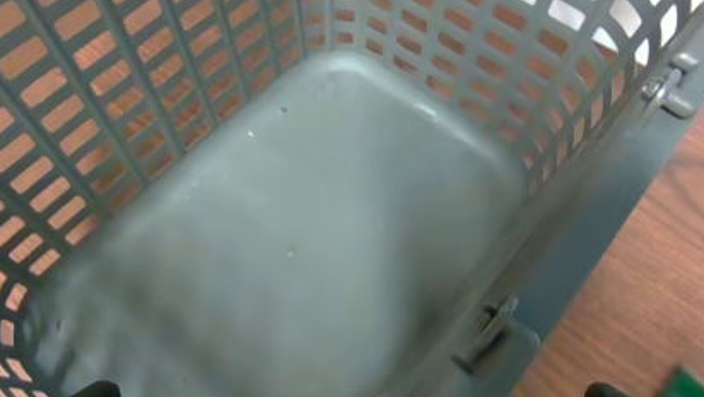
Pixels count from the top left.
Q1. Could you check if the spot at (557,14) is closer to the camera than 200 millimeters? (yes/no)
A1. no

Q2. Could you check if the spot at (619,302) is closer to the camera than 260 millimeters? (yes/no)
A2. no

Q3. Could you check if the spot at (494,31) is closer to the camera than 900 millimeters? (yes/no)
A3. yes

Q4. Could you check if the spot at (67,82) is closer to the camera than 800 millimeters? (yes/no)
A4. yes

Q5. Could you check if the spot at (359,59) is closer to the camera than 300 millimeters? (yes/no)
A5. no

